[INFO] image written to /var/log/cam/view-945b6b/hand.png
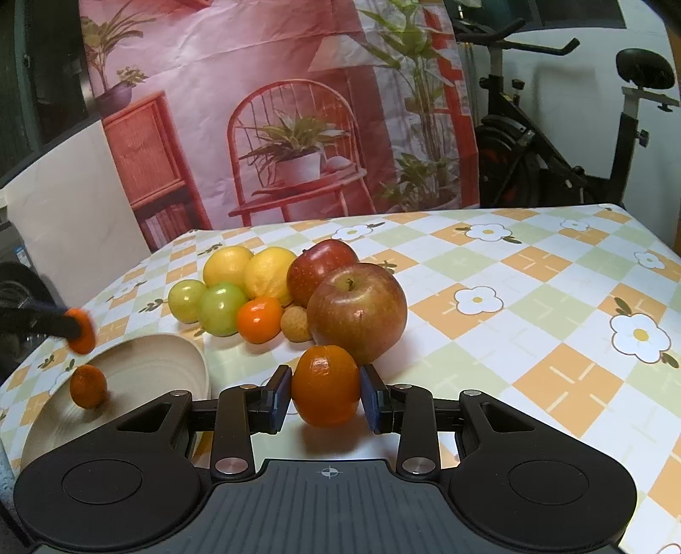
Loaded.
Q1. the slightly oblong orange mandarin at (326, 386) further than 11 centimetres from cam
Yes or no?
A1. Yes

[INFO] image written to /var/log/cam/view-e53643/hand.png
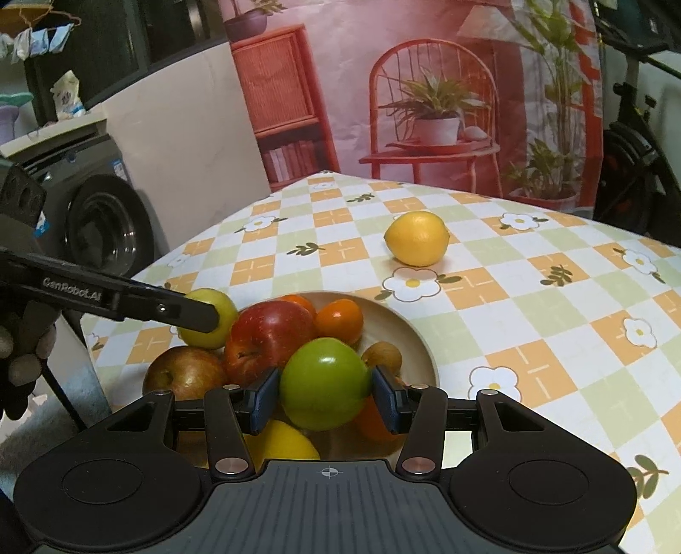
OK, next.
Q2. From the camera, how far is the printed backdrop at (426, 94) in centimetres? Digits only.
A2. 73.5

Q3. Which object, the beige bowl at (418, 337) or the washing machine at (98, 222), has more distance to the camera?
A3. washing machine

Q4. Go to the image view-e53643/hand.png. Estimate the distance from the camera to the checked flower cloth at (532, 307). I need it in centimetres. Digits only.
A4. 23.6

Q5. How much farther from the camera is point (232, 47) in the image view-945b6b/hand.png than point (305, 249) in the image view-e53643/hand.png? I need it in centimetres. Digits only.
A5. 27.6

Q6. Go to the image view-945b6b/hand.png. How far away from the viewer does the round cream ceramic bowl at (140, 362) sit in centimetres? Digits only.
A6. 25.5

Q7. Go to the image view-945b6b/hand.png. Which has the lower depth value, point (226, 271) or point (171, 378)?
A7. point (171, 378)

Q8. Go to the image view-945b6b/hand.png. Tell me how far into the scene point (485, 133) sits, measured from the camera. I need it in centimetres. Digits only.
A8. 104.6

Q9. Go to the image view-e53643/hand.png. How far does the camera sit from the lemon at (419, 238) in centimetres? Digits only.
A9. 28.7

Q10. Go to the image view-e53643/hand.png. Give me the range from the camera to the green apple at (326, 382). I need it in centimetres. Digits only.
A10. 12.6

